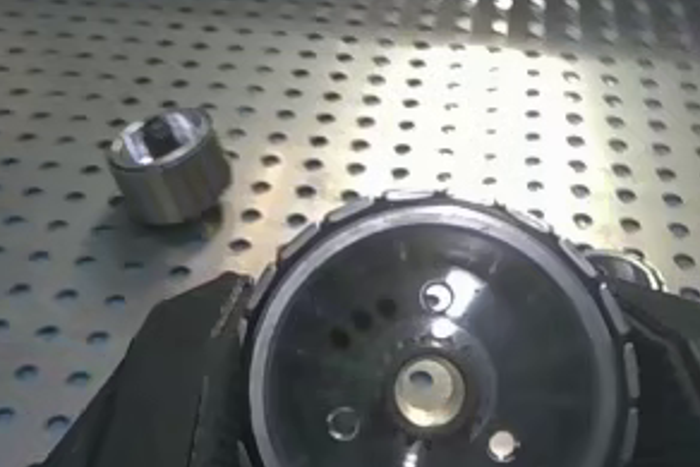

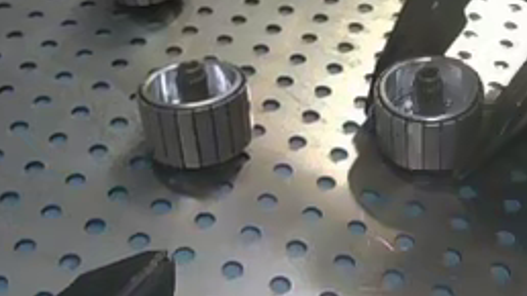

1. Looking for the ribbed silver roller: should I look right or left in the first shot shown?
left
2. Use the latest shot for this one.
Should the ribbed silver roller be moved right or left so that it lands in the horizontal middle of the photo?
left
